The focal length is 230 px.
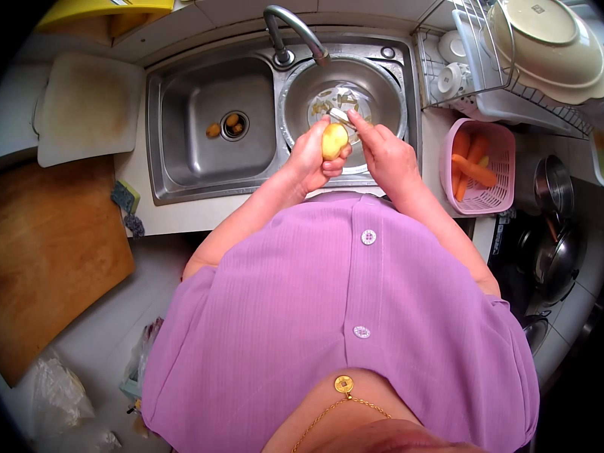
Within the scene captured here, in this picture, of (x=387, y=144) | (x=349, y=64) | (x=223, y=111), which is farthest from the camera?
(x=223, y=111)

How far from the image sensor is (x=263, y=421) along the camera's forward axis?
0.116 meters

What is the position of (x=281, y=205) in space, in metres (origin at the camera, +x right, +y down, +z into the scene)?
(-0.030, -0.031, 0.337)

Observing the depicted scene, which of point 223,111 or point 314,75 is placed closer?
point 314,75

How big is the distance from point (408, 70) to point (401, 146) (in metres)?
0.368

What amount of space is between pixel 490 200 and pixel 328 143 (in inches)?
20.50

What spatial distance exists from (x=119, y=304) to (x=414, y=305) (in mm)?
947

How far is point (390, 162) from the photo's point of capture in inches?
11.37

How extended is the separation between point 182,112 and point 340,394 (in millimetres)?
829

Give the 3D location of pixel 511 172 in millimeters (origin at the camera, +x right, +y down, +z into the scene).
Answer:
(556, -158, 416)

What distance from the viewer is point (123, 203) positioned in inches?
21.75

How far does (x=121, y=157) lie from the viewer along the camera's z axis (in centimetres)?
53.6

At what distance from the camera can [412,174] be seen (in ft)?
0.983

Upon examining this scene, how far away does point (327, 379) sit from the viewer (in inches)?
5.79

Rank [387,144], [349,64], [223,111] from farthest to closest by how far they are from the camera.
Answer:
1. [223,111]
2. [349,64]
3. [387,144]

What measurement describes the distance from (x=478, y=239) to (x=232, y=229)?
2.310 ft

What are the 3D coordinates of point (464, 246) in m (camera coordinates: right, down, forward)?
(0.251, 0.027, 0.293)

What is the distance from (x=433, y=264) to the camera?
181mm

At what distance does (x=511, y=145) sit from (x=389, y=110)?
0.359 meters

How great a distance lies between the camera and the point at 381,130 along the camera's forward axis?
0.296 metres

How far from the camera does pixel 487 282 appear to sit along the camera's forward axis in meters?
0.272

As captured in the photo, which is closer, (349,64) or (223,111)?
(349,64)
